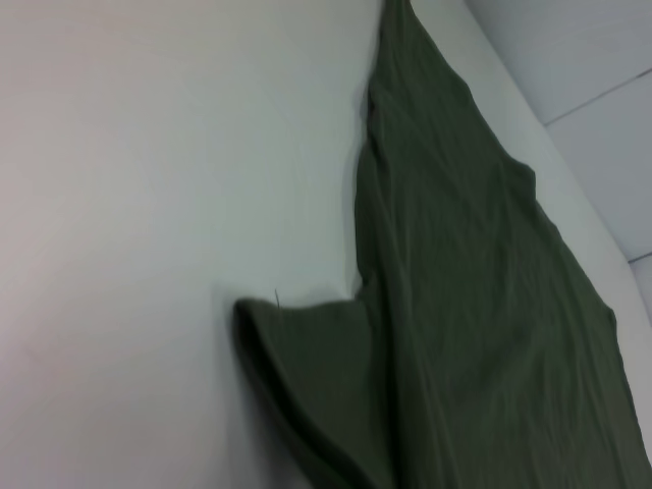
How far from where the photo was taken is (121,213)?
0.627 feet

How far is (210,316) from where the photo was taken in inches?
8.05

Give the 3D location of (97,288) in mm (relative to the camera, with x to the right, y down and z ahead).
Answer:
(-61, 11, 172)

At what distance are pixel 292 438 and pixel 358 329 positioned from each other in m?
0.075

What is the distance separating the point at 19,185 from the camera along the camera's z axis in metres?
0.165

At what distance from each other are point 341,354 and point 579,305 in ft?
1.556

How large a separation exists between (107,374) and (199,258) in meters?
0.058

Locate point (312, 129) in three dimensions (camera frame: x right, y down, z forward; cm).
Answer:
(-0.4, -6.2, 32.5)

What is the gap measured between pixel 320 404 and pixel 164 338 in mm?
73

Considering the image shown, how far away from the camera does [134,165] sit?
0.672 feet

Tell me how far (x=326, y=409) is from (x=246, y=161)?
4.18 inches

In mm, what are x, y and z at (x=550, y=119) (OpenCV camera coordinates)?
(361, -201, 977)

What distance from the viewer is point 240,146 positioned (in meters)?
0.262

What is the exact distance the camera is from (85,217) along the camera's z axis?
17.9 centimetres

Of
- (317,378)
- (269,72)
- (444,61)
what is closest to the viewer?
(317,378)

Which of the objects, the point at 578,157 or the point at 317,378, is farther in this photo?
the point at 578,157

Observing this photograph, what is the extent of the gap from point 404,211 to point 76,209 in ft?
0.760

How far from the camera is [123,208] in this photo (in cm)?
19.3

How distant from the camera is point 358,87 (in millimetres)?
407

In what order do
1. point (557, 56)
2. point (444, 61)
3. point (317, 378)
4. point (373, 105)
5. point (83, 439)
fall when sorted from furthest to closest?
point (557, 56), point (444, 61), point (373, 105), point (317, 378), point (83, 439)

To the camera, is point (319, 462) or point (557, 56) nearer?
point (319, 462)

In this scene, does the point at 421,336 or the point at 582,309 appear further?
the point at 582,309

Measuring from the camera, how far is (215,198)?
0.233 metres
